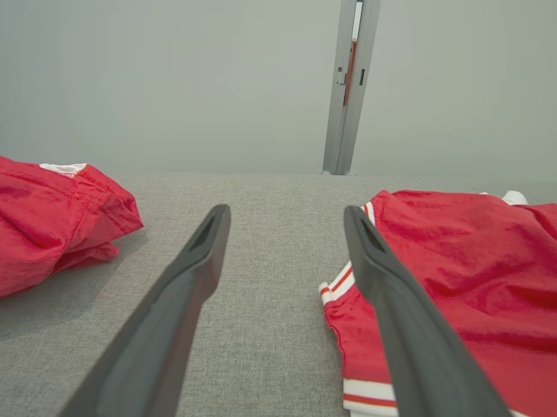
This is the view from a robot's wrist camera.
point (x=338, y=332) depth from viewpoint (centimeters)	19
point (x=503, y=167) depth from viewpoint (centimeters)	77
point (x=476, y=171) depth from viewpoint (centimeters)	77
